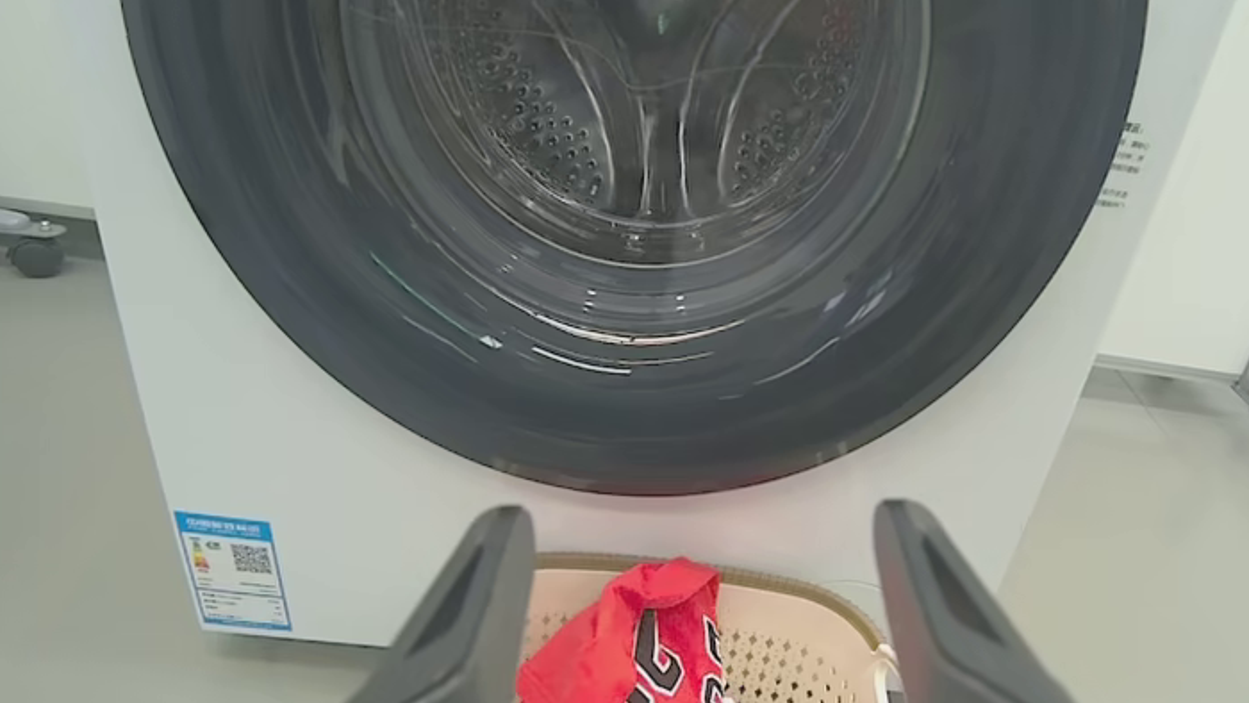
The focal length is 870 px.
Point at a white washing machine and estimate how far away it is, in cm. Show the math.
Position in the image: (627, 59)
Endpoints: (97, 197), (1151, 197)
Apparent size = 1151 - 97 = 1054 px
True size ≈ 55.0 cm
Depth = focal length * true size / apparent size = 870 * 55.0 / 1054 = 45.4 cm
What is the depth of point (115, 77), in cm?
40.6
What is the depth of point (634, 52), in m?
0.460
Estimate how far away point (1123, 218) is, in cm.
46.4
